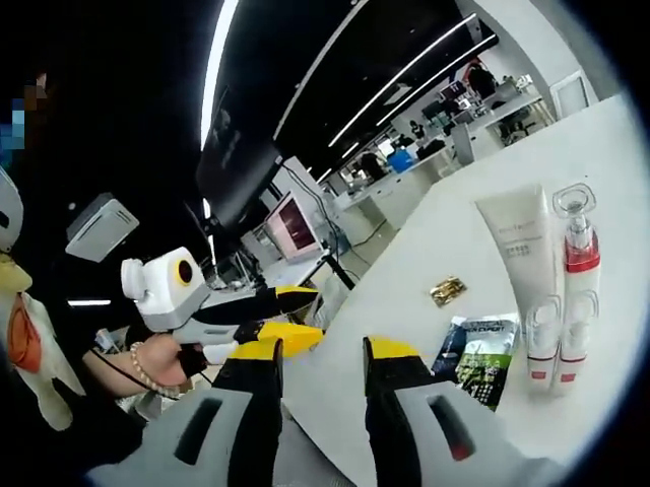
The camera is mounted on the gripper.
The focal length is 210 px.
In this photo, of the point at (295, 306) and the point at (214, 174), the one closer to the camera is the point at (295, 306).
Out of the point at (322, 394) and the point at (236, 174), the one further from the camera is the point at (236, 174).
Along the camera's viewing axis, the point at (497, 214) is 0.119 m out.
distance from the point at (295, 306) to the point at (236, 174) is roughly 0.657 m
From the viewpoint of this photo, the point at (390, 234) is 3.261 m away.
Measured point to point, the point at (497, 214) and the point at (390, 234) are 3.283 m apart.
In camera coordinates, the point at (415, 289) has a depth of 0.430 m.
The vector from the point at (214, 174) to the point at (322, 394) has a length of 0.880 m.
